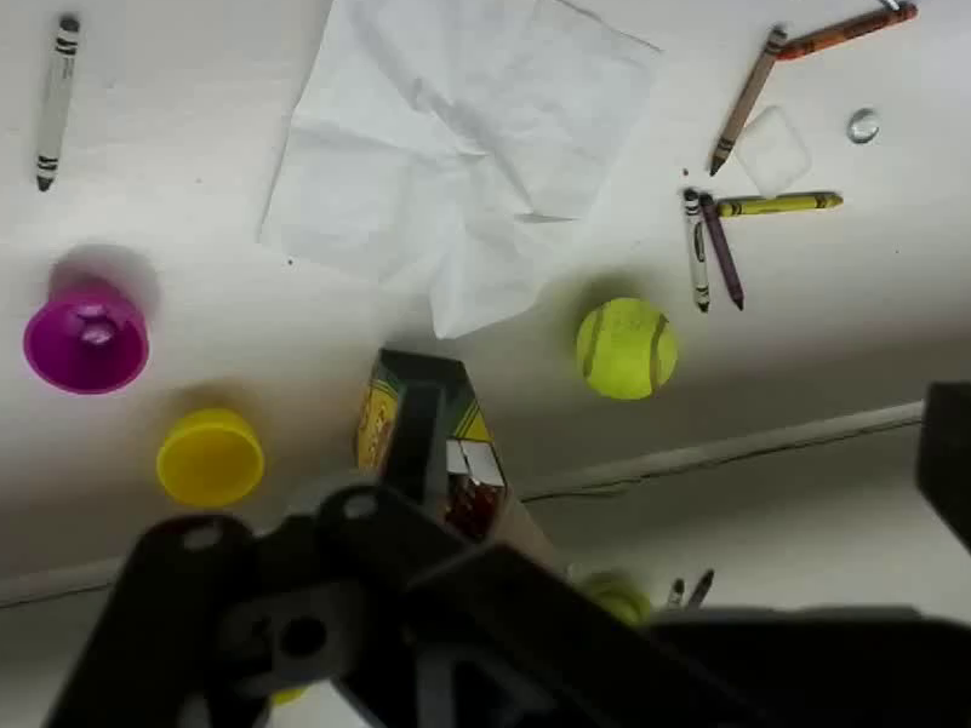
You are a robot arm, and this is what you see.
Operator: Hauling the tennis ball over to the yellow cup located at x=210, y=459, which side of the tennis ball is the leading side, left or right?
Robot: left
Operator: A box must be placed so both the tennis ball and the purple cup located at x=87, y=342 are to its right in the image. Which one should it sit just beside, the tennis ball or the purple cup located at x=87, y=342?
Robot: the purple cup
Operator: To crop this photo so the white crayon stays in but the yellow cup located at x=210, y=459 is cut off, which side should I trim from, left or right?
Robot: right
Operator: If told to leave out the wider object, which of the napkin located at x=466, y=110 or the purple cup located at x=87, y=342 would you keep?
Robot: the purple cup
Operator: If told to leave out the wider object, which of the napkin located at x=466, y=110 or the tennis ball would you keep?
Robot: the tennis ball
Operator: From the viewpoint of someone looking out from the camera, is the white crayon on their right or left?
Robot: left
